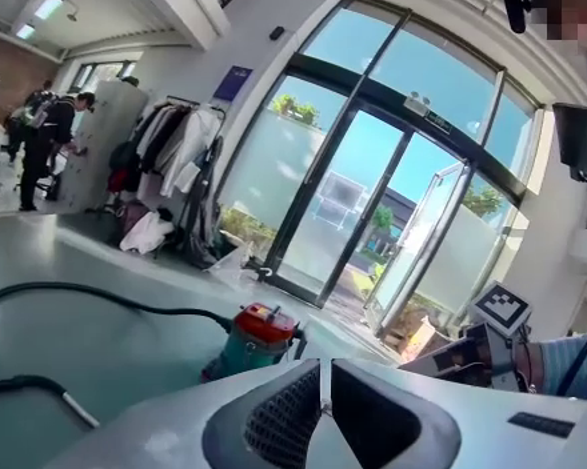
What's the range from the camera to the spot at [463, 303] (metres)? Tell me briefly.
About 2.0 meters.

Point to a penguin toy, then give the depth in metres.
No penguin toy in view, so I can't say.

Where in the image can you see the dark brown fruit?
I don't see a dark brown fruit.

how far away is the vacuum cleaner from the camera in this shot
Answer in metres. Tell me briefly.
Maybe 0.8 meters.

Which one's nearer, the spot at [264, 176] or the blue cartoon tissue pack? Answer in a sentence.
There isn't a blue cartoon tissue pack in this view.

